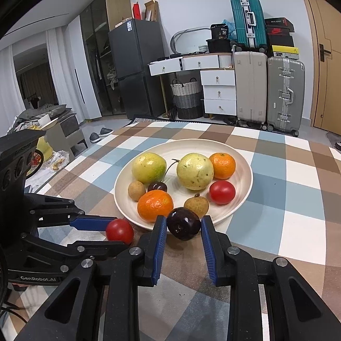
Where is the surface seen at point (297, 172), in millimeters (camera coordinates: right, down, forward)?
(247, -1, 244)

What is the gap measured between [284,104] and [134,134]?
157.6 cm

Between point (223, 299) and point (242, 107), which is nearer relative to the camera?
point (223, 299)

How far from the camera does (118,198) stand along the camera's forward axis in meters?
0.24

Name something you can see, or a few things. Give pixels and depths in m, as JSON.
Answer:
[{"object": "checked table", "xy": [306, 188], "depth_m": 0.208}, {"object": "dark cherry", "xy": [183, 223], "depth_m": 0.122}]

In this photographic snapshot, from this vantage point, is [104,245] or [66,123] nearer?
[104,245]

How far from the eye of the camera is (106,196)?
0.30 m

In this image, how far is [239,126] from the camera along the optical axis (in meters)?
1.72

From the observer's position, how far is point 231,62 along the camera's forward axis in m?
1.39

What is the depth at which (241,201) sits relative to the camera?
18.8cm

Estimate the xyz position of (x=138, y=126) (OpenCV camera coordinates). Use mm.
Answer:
(-126, -173, 608)

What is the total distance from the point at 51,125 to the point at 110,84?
1.90 meters

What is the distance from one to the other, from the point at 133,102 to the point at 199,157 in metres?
2.50

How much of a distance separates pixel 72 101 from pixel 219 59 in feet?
11.48

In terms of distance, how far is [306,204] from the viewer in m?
0.19

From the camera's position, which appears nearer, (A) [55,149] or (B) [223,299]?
(B) [223,299]

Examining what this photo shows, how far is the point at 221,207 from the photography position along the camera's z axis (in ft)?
0.72

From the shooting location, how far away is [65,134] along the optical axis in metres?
1.68
